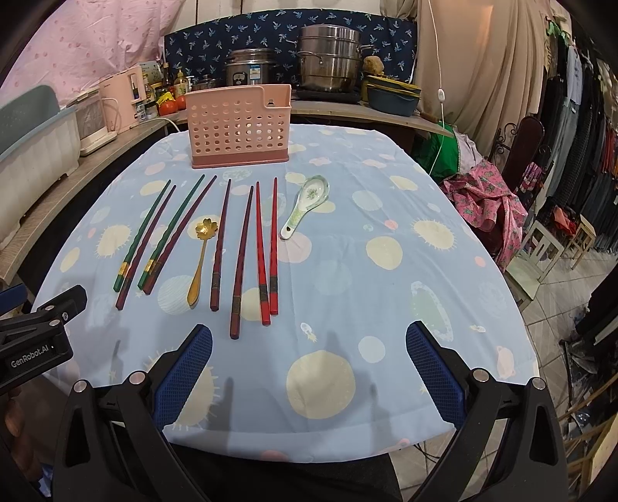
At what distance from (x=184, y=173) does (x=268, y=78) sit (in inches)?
33.47

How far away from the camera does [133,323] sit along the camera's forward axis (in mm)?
181

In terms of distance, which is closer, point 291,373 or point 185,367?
point 185,367

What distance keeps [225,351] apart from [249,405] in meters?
0.050

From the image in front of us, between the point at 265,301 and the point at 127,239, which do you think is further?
the point at 127,239

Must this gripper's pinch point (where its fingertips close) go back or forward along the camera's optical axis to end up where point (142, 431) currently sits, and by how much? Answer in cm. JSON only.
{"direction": "back", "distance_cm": 8.9}

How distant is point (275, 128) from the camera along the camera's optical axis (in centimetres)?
37.4

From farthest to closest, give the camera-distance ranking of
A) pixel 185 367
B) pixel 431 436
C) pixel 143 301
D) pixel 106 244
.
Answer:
pixel 106 244 > pixel 143 301 > pixel 431 436 > pixel 185 367

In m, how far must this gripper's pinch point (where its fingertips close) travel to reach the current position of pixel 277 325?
0.077

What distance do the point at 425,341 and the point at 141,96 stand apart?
3.366 ft

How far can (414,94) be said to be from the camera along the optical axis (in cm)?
71.3

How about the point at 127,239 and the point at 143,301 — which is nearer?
the point at 143,301

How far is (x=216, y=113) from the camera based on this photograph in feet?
1.076

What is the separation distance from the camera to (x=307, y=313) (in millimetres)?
208

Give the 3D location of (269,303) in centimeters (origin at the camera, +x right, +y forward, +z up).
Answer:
(-3.7, 21.2, -4.0)

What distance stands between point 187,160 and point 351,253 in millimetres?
391

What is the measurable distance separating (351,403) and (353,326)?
6.9 centimetres

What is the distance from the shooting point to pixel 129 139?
47.5 centimetres

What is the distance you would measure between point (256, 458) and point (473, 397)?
0.147m

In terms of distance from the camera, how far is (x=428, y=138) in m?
0.879

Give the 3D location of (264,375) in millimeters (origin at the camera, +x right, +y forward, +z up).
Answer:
(-36, 166, -89)

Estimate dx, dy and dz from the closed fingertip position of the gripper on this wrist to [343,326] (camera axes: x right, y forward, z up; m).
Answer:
(0.028, 0.072, -0.021)

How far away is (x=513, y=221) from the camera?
757 mm

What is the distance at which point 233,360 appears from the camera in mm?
172

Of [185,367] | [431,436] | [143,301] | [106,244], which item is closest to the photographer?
[185,367]

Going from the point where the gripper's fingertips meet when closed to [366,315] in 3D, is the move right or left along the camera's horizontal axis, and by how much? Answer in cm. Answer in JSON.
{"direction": "right", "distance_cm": 5.0}

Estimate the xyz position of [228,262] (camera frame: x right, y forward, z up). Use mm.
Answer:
(-86, 243, -2)
